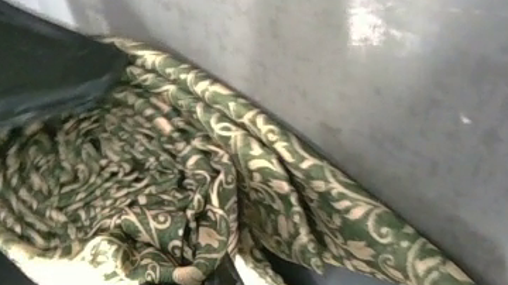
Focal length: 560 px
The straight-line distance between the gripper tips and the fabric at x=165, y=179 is 0.03 meters.
